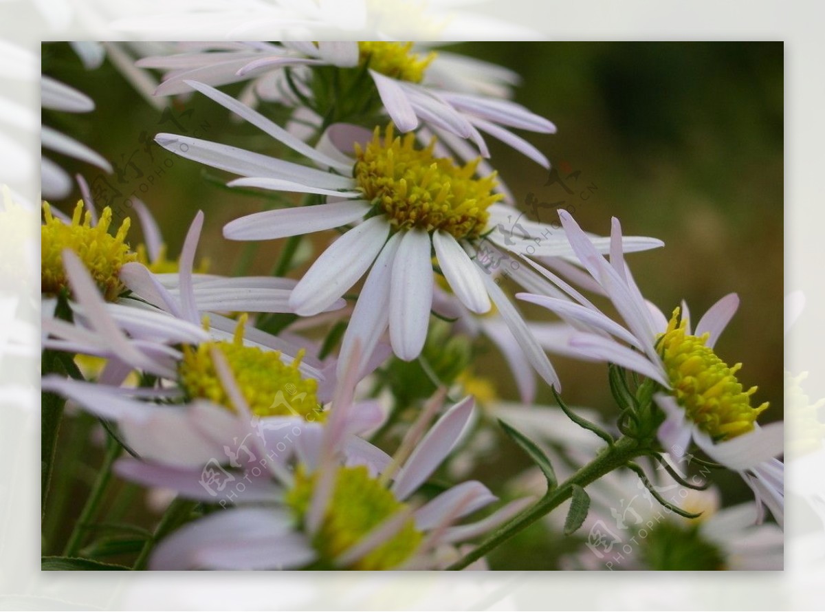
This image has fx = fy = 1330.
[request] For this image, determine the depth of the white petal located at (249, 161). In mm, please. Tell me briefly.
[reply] Approximately 104 mm.
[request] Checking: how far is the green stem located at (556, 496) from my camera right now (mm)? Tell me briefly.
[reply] Close to 99 mm.
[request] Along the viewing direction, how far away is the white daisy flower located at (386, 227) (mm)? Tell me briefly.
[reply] Maybe 104 mm.
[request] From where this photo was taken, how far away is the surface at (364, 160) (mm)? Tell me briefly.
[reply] About 107 mm.
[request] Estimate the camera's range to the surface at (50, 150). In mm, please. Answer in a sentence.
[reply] I'd estimate 116 mm.
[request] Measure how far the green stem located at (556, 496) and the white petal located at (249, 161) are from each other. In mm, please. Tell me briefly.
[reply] Around 35 mm.
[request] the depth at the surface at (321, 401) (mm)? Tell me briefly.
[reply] Roughly 97 mm.
